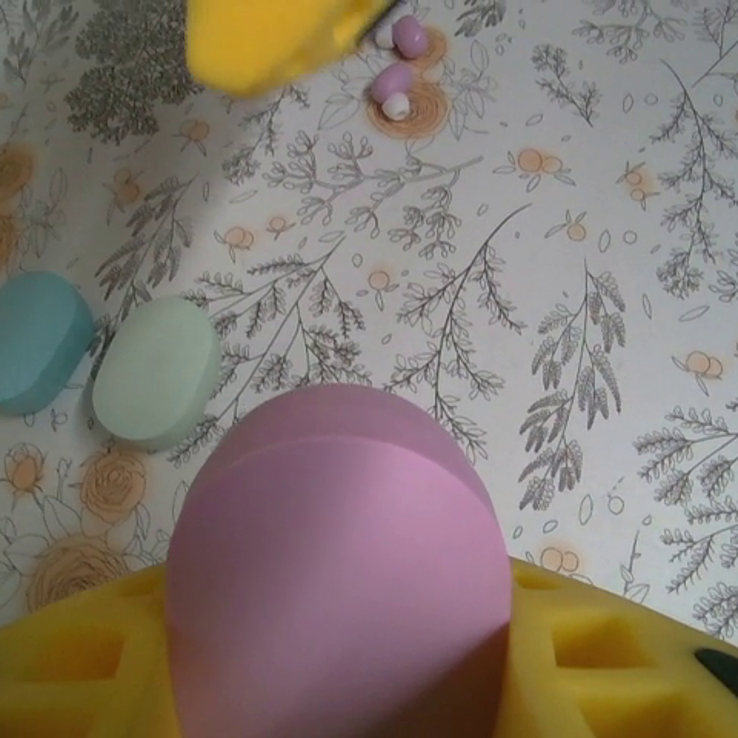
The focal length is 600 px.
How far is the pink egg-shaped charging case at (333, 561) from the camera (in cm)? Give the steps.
True size ≈ 3.7 cm
Endpoints: (166, 561), (508, 561)
Size in the image = 508 - 166 = 342 px
Depth = focal length * true size / size in the image = 600 * 3.7 / 342 = 6.5 cm
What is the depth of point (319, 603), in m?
0.062
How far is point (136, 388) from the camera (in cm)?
22.5
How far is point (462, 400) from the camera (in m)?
0.239
